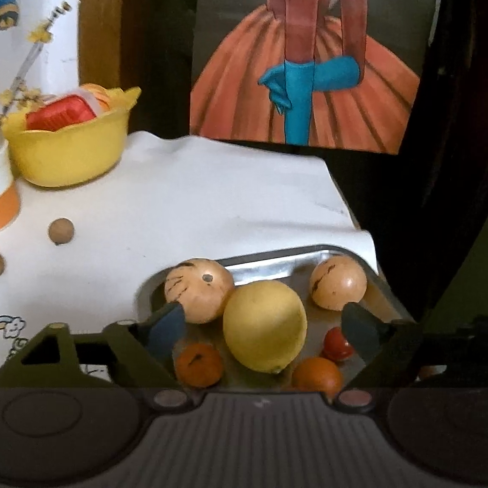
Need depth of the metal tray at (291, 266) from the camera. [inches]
around 11.4 in

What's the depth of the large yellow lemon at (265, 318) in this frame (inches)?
around 7.2 in

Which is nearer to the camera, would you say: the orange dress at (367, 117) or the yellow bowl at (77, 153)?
the yellow bowl

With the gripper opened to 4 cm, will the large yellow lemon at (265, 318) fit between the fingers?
no

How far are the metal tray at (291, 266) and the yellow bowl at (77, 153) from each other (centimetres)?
around 28.0 cm

